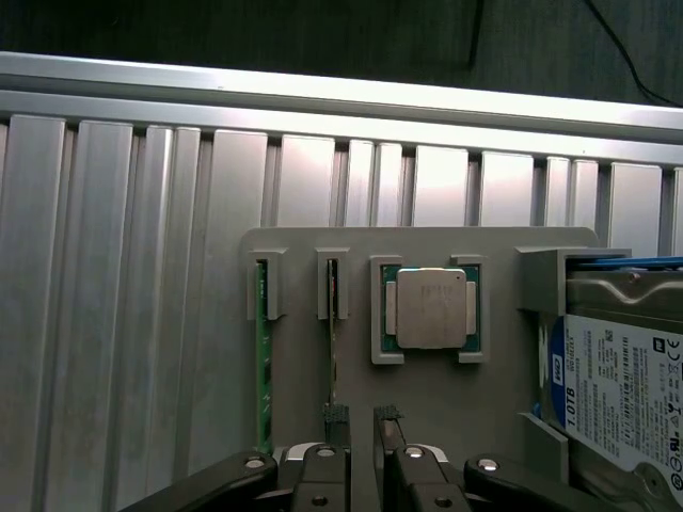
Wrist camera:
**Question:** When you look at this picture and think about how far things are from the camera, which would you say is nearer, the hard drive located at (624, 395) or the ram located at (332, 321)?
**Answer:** Out of the hard drive located at (624, 395) and the ram located at (332, 321), closest to the camera is the hard drive.

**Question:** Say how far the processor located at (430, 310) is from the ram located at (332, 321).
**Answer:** The real-world distance between the processor located at (430, 310) and the ram located at (332, 321) is approximately 5.4cm.

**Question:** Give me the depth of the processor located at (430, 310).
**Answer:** The processor located at (430, 310) is at a depth of 22.5cm.

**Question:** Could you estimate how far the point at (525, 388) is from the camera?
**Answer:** Along the camera's viewing axis, the point at (525, 388) is 24.0cm out.

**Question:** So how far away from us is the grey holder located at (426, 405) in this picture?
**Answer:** In camera coordinates, the grey holder located at (426, 405) has a depth of 23.7cm.

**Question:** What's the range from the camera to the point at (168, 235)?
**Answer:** The range from the camera to the point at (168, 235) is 24.4cm.

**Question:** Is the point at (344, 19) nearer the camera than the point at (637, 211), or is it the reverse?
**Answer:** Of the point at (344, 19) and the point at (637, 211), nearest the camera position is the point at (637, 211).

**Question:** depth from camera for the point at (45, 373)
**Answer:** The point at (45, 373) appears at a camera distance of 23.9cm.

